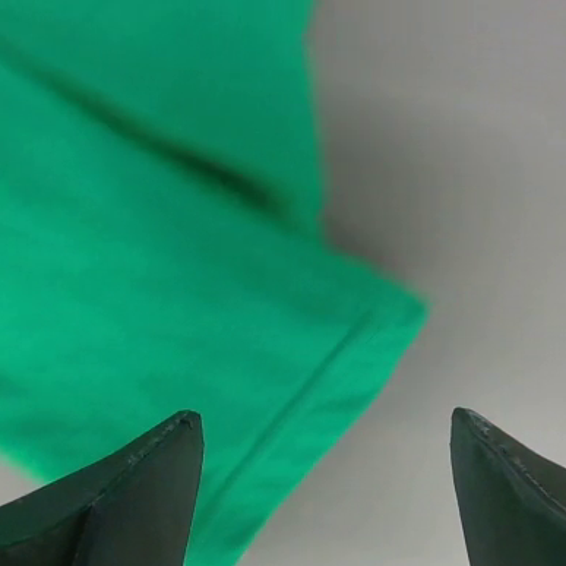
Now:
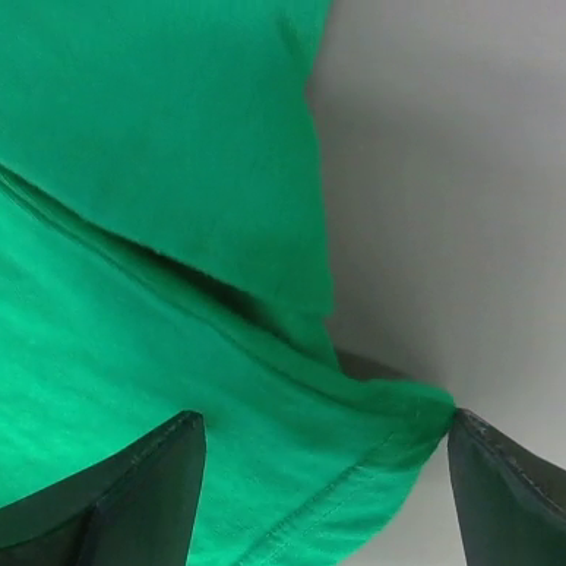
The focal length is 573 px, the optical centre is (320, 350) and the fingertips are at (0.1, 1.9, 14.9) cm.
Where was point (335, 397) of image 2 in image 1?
[324, 273]
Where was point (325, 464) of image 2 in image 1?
[317, 347]
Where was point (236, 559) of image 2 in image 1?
[241, 461]
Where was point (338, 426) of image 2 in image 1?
[327, 302]
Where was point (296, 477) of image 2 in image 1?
[293, 364]
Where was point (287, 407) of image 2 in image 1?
[285, 290]
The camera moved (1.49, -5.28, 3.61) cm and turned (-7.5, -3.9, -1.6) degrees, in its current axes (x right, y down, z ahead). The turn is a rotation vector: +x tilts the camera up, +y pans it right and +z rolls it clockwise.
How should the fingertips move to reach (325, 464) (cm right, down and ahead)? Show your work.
Same point in image 1: (317, 347)
Lens distortion: small
With the camera's turn undone = (317, 347) rotated by (7.5, 3.9, 1.6) degrees = (357, 272)
Shift in y = 272 - 464 = -192 px
Pixels from centre = 272 - 350 = -78 px
Depth = (focal length · move down - pixels from centre · move ahead) / shift = (573 · (-5.28) - (-78) · 3.61) / (-192) = (-3025.44 - (-281.58)) / (-192) = -2743.86 / (-192) = 14.3 cm
Right of the camera = (x - centre x) · depth / focal length = (325 - 320) · 14.3 / 573 = 0.1 cm
Down from the camera = (y - centre y) · depth / focal length = (464 - 350) · 14.3 / 573 = 2.8 cm
From the fingertips = (right, down, depth) - fingertips = (0.1, 2.8, 14.3) - (0.1, 1.9, 14.9) = (0.0, 0.9, -0.6) cm
Between the fingers? yes
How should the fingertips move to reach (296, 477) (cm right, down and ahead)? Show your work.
Same point in image 1: (293, 364)
Lens distortion: small
With the camera's turn undone = (293, 364) rotated by (7.5, 3.9, 1.6) degrees = (333, 289)
Shift in y = 289 - 477 = -188 px
Pixels from centre = 289 - 350 = -61 px
Depth = (focal length · move down - pixels from centre · move ahead) / shift = (573 · (-5.28) - (-61) · 3.61) / (-188) = (-3025.44 - (-220.21)) / (-188) = -2805.23 / (-188) = 14.9 cm
Right of the camera = (x - centre x) · depth / focal length = (296 - 320) · 14.9 / 573 = -0.6 cm
Down from the camera = (y - centre y) · depth / focal length = (477 - 350) · 14.9 / 573 = 3.3 cm
From the fingertips = (right, down, depth) - fingertips = (-0.6, 3.3, 14.9) - (0.1, 1.9, 14.9) = (-0.7, 1.4, 0.0) cm
Between the fingers? yes
